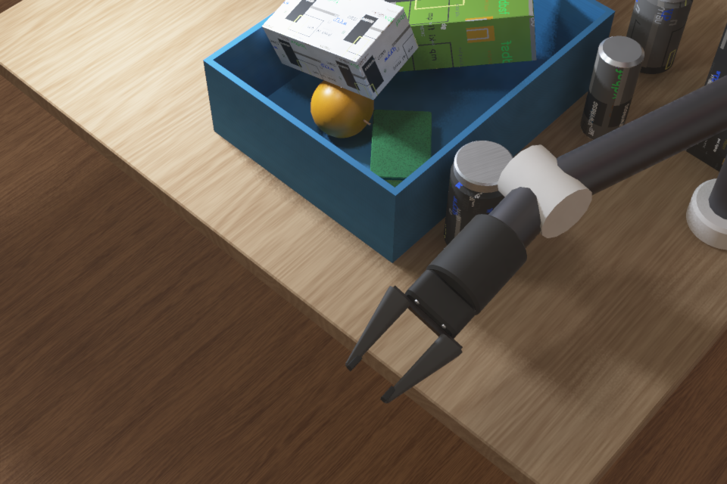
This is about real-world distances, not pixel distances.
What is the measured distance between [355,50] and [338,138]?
163 millimetres

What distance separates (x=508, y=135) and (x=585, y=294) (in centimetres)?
21.2

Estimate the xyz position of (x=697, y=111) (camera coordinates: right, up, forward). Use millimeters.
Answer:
(331, 130, 1061)

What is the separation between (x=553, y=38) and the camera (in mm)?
1387

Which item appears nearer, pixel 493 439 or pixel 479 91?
pixel 493 439

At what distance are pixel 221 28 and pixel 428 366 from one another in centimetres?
66.3

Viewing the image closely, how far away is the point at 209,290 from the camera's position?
6.987 ft

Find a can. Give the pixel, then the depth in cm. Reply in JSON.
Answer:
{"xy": [612, 85], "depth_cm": 124.7}

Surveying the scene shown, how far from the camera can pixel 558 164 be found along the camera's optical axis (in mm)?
1064

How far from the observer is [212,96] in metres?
1.28

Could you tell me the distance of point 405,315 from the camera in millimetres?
1170

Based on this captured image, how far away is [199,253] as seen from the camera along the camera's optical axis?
218.5 cm

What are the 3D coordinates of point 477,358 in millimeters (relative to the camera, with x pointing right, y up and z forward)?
(121, -124, 1138)

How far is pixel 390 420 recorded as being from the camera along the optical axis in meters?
1.96

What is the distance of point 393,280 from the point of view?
119.8 cm

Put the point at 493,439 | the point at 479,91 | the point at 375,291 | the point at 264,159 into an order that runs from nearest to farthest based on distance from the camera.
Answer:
the point at 493,439 → the point at 375,291 → the point at 264,159 → the point at 479,91

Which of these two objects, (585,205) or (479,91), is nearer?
(585,205)

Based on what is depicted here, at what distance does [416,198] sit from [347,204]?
3.43 inches
